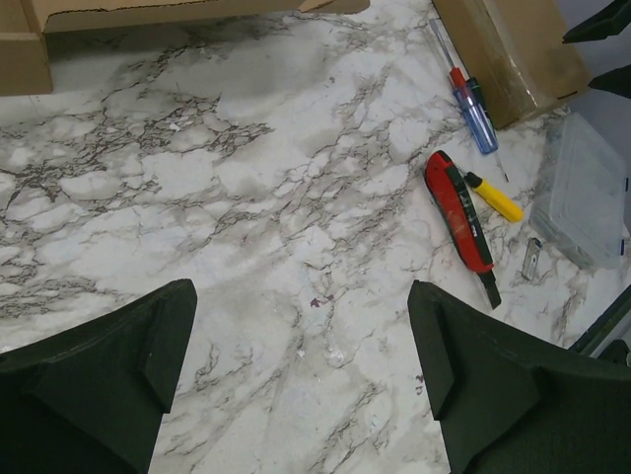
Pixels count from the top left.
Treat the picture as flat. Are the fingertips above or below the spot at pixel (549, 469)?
above
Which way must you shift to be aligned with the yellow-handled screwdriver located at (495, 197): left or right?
right
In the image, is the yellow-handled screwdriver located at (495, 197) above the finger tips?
yes
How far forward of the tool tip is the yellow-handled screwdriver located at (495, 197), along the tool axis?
around 0.271 meters
